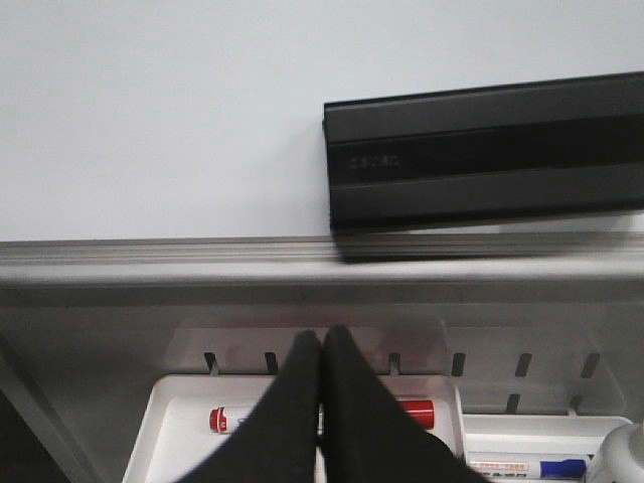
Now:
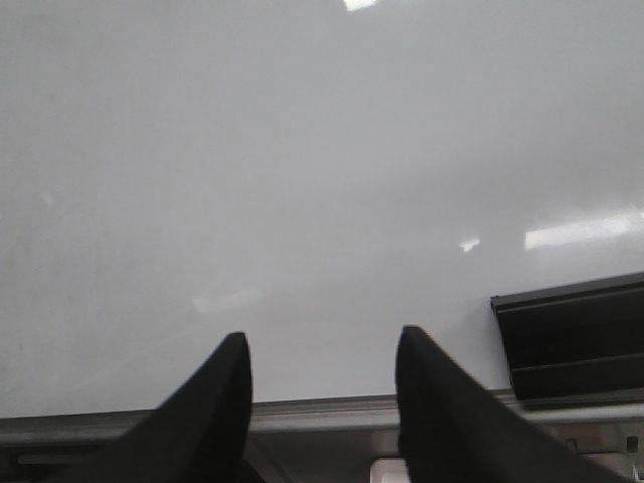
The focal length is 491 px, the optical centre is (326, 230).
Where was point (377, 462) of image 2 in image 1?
[164, 379]
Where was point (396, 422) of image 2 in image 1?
[175, 274]
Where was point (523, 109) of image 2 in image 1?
out of view
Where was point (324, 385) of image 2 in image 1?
[82, 222]
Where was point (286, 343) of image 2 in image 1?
[36, 158]
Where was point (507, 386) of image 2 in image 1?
[327, 233]
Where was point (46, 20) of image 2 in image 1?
out of view
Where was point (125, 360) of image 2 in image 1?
out of view
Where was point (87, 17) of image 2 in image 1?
out of view
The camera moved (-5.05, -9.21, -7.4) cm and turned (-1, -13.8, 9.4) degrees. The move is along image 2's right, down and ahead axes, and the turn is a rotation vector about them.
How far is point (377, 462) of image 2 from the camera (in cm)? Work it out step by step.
In image 1: (164, 379)
Lens distortion: small
With the camera's turn undone = (164, 379) rotated by (1, 13.8, -9.4) degrees = (312, 378)
Shift in y = 378 − 462 = -84 px
Pixels from centre = 378 − 230 = 148 px
Depth = (focal length × move down − pixels from centre × move ahead) ÷ shift = (491 × (-9.21) − 148 × (-7.4)) ÷ (-84) = (-4522.11 − (-1095.2)) ÷ (-84) = -3426.91 ÷ (-84) = 40.8 cm
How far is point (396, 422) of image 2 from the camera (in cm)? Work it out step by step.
In image 1: (175, 274)
Lens distortion: small
With the camera's turn undone = (175, 274) rotated by (1, 13.8, -9.4) degrees = (305, 277)
Shift in y = 277 − 422 = -145 px
Pixels from centre = 277 − 230 = 47 px
Depth = (focal length × move down − pixels from centre × move ahead) ÷ shift = (491 × (-9.21) − 47 × (-7.4)) ÷ (-145) = (-4522.11 − (-347.8)) ÷ (-145) = -4174.31 ÷ (-145) = 28.8 cm
